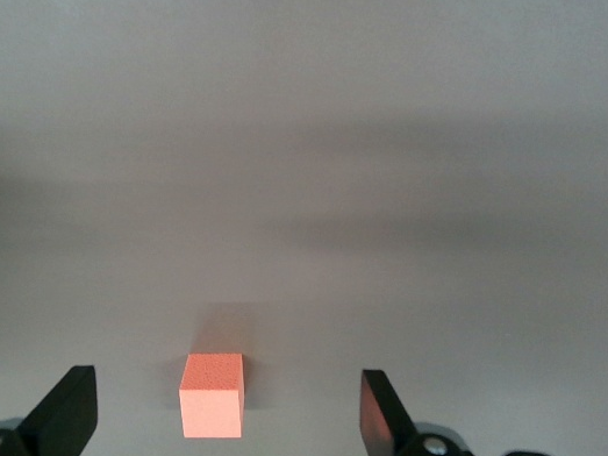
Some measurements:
[INFO] breadth of the cube @ (210, 389): 65 mm
